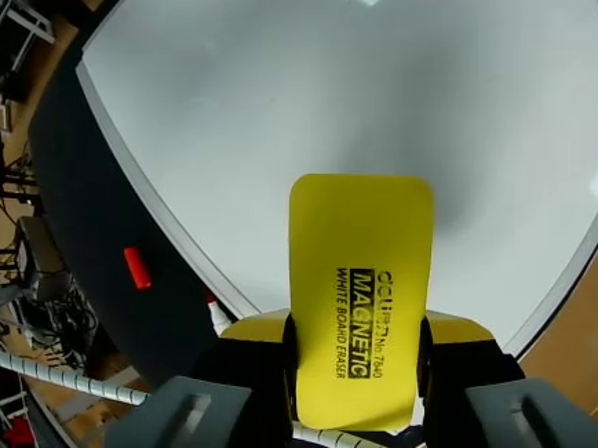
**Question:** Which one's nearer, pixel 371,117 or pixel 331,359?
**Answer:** Pixel 331,359

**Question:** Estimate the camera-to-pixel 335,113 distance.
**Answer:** 19.1 cm

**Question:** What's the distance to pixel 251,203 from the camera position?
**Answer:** 20.8 cm

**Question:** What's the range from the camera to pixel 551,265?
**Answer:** 15.6 cm

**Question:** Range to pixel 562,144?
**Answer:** 14.8 cm

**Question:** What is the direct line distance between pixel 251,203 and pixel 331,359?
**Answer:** 13.8 cm

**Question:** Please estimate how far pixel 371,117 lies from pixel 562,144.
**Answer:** 15.7 cm

